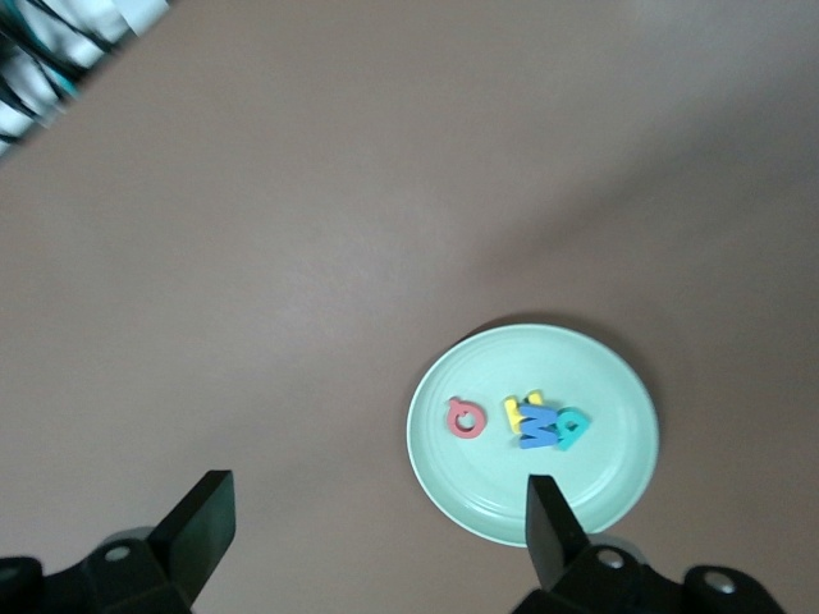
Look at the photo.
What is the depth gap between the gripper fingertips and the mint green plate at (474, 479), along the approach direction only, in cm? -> 26.8 cm
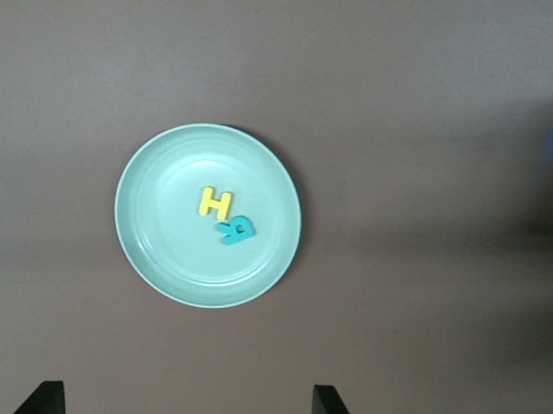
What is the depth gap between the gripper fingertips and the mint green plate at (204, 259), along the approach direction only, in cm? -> 31.6 cm
